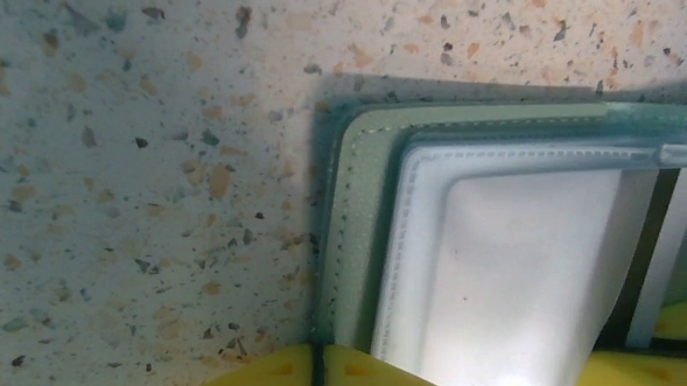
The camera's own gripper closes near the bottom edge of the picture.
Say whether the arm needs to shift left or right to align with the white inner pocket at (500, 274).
The white inner pocket at (500, 274)? right.
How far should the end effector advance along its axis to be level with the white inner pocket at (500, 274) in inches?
Roughly 0.3 inches.
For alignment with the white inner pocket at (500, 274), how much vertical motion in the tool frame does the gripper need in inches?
You need 0.7 inches up.
